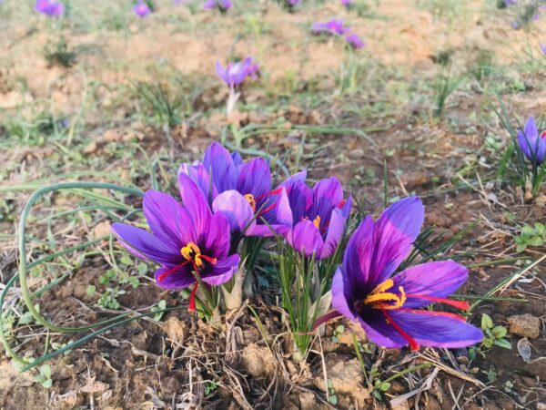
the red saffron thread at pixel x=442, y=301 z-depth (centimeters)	27.5
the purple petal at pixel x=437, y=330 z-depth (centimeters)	27.4
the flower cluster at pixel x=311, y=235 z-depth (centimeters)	28.8
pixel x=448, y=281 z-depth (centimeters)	28.8
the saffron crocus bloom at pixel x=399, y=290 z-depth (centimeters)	28.0
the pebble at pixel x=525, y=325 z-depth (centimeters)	33.9
